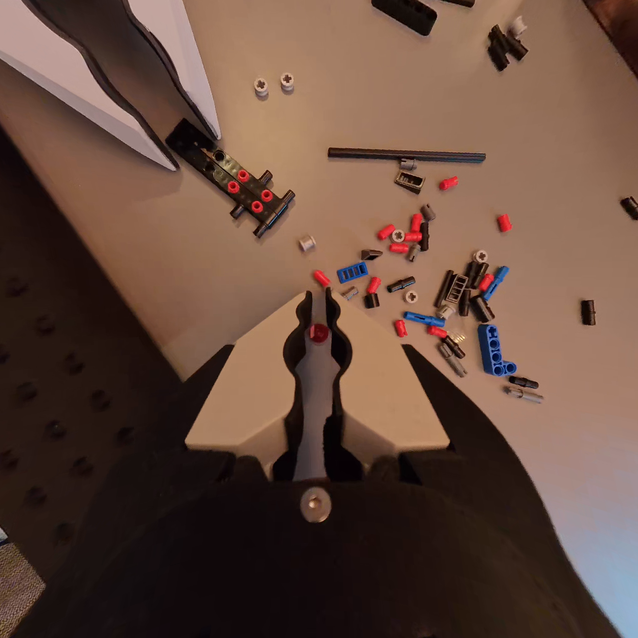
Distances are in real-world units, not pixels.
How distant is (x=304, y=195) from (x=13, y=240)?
0.466 ft

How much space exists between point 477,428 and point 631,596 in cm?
24.9

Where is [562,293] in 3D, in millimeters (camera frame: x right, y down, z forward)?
(155, -16, 171)

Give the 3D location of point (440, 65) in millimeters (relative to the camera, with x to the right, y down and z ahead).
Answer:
(74, -154, 163)

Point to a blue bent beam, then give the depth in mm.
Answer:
[494,350], 159 mm

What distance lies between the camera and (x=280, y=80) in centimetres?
15.3

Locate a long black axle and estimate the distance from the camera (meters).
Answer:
[406, 155], 0.157 meters

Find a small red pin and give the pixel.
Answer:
(318, 334)

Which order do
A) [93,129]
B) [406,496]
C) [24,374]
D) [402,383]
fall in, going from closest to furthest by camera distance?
[406,496] → [402,383] → [24,374] → [93,129]

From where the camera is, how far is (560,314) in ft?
0.560

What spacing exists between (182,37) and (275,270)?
10.5 centimetres

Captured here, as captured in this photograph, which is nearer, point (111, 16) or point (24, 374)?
point (24, 374)

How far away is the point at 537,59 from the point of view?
0.168 m

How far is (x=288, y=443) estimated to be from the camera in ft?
0.238

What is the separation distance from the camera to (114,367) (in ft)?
0.426

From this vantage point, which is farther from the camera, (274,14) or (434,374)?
(274,14)

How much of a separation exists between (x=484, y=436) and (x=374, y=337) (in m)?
0.044

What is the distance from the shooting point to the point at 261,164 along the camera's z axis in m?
0.154

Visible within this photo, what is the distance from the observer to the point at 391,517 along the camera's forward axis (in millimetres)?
48

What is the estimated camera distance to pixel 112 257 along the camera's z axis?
0.146 m
